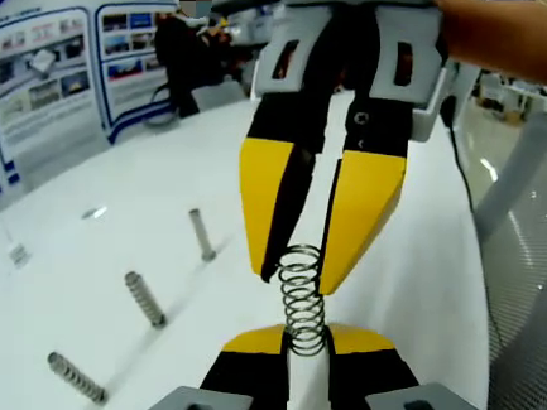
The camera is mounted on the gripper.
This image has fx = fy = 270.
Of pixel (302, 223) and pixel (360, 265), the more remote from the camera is pixel (302, 223).
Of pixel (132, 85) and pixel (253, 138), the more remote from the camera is pixel (132, 85).
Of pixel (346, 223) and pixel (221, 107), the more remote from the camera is pixel (221, 107).
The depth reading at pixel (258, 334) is 93 mm.
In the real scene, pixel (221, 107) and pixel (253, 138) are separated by 1449 mm, point to point.
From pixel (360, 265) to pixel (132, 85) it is 2483 mm.
